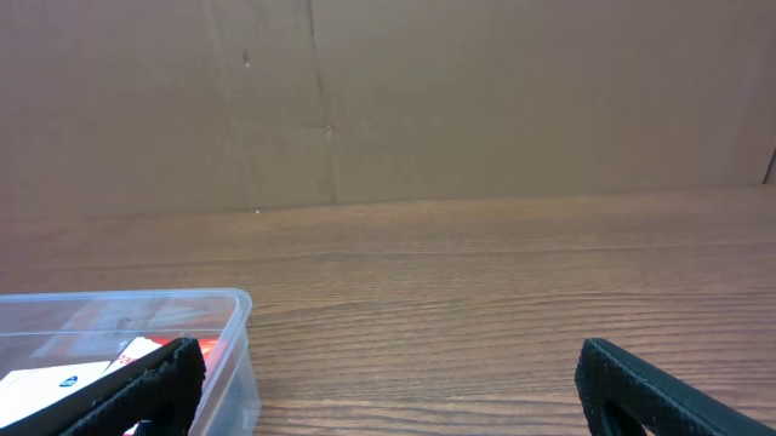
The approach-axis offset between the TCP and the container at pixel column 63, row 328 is 0.16 m.
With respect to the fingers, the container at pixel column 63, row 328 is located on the left.
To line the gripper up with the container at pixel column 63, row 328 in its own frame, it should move 0.25 m left and 0.13 m down.
